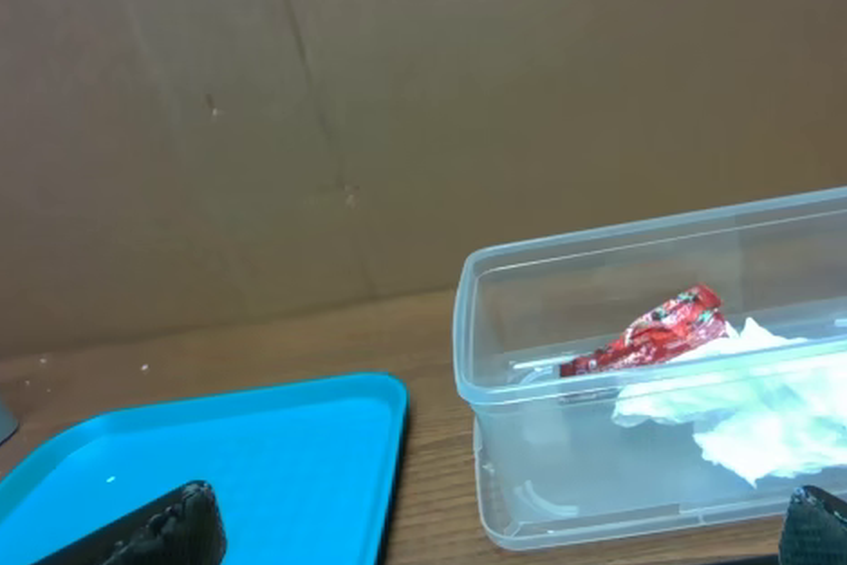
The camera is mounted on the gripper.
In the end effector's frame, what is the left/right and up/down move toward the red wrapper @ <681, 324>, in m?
right 0.127; down 0.115
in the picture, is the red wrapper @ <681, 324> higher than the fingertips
yes
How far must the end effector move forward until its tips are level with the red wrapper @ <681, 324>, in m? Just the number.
0.298
